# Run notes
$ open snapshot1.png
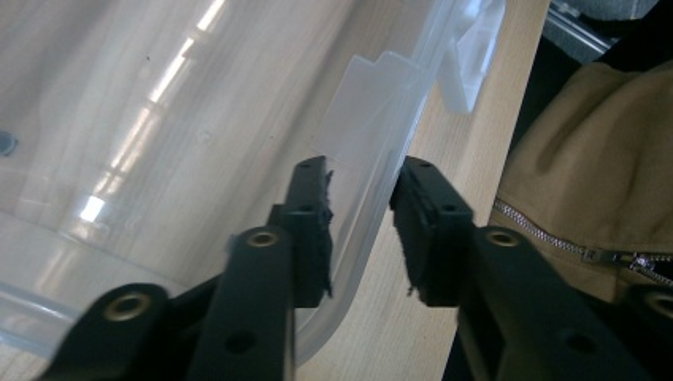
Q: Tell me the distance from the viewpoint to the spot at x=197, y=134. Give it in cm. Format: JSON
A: {"value_cm": 18.1}
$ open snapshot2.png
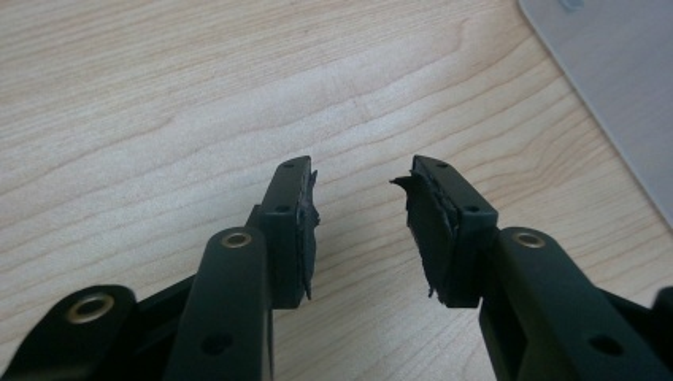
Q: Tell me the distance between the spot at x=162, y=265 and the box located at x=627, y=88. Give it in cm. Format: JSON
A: {"value_cm": 21.2}
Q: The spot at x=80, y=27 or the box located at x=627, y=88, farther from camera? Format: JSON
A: {"value": "box located at x=627, y=88"}
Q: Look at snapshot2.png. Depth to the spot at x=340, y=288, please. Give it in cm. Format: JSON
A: {"value_cm": 12.0}
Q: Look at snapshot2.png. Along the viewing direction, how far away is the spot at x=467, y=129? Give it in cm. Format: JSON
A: {"value_cm": 14.3}
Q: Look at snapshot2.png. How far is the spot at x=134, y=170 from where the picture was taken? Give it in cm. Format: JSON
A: {"value_cm": 12.4}
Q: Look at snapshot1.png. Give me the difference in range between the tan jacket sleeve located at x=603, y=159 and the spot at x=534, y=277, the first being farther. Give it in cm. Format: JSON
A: {"value_cm": 19.9}
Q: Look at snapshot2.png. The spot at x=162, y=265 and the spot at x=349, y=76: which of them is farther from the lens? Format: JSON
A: {"value": "spot at x=349, y=76"}
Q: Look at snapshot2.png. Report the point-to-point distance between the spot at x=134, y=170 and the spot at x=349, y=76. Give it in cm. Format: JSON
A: {"value_cm": 9.1}
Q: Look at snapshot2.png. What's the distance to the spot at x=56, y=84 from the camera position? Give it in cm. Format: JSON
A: {"value_cm": 13.0}
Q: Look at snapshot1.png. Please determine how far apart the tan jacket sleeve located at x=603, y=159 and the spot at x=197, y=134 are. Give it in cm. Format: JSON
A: {"value_cm": 28.8}
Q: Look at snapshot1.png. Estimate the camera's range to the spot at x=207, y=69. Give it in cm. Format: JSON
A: {"value_cm": 18.9}
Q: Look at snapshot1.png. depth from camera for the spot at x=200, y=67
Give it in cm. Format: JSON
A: {"value_cm": 18.8}
